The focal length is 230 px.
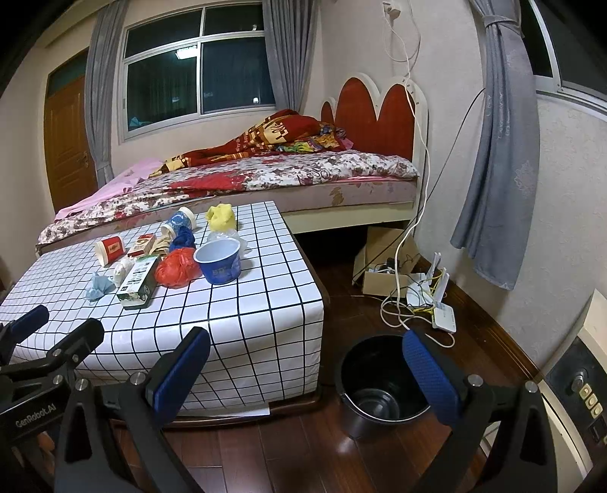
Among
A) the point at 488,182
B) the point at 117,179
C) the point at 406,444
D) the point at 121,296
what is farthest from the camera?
the point at 117,179

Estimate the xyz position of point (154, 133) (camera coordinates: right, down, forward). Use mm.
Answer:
(-1425, -1215, 1623)

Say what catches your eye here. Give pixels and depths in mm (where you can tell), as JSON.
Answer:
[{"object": "cardboard box", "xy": [379, 266]}, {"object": "white router", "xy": [442, 315], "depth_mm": 796}, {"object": "bed", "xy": [266, 178], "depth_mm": 804}, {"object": "white appliance", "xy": [581, 387]}, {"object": "black bin", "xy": [379, 383], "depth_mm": 590}]

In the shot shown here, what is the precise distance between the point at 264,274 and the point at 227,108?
2146mm

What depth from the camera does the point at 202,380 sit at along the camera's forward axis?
34.6cm

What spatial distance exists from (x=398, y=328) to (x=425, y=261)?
0.460m

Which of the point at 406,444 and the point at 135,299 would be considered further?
the point at 406,444

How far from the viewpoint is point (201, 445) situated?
444 millimetres

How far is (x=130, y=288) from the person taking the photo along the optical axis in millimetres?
310

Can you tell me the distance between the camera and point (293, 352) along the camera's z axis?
0.367 m

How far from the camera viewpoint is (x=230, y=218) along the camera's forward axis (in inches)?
21.03

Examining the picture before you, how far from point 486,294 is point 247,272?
2.974ft

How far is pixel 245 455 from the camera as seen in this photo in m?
0.439

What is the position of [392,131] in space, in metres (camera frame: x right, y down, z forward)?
(0.464, -0.688, 1.038)

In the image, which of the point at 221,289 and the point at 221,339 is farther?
the point at 221,289

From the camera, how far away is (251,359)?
1.147ft

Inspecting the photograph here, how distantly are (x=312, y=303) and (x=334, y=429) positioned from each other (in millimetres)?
440

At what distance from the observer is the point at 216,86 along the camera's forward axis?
5.369 feet
